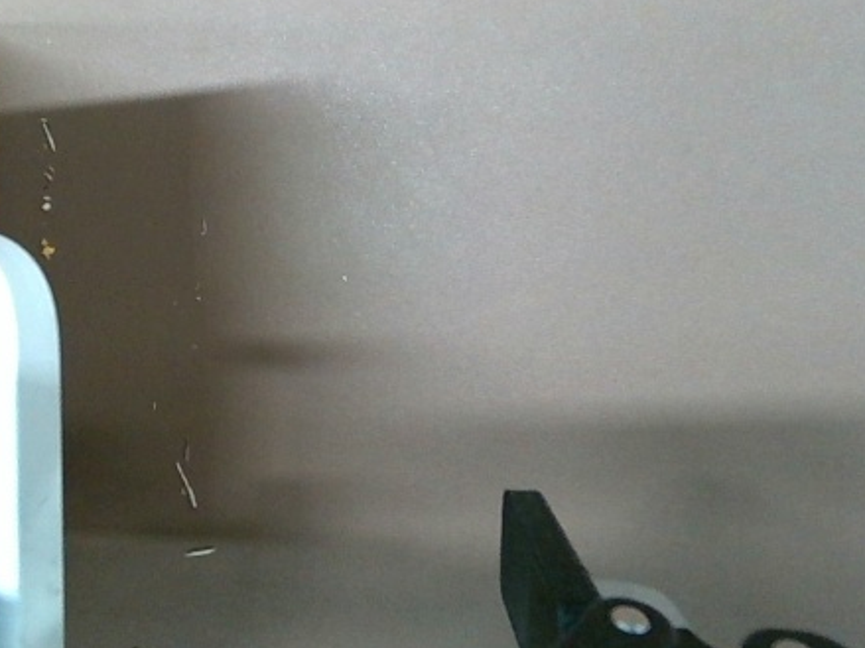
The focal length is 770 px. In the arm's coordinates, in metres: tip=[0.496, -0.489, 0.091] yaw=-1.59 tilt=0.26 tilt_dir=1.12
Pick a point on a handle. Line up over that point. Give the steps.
Handle: at (16, 416)
Spot straight below the gripper: (368, 402)
Gap right in the image ~ -0.024 m
Gap up in the image ~ 0.032 m
Image right, in the arm's axes = (cos(yaw), sin(yaw)) = (cos(-1.59), sin(-1.59)) = (-0.019, -1.000)
Image up, in the arm's axes = (-sin(yaw), cos(yaw)) = (1.000, -0.019)
Move = gap right * image right + gap up * image up = -0.024 * (-0.019, -1.000) + 0.032 * (1.000, -0.019) = (0.032, 0.023) m
Target = tip + move = (0.496, -0.489) + (0.032, 0.023) = (0.528, -0.466) m
Length of the move = sqrt(0.032**2 + 0.023**2) = 0.039 m
Lined up before the move (within 0.02 m)? 0.039 >= 0.02, so no
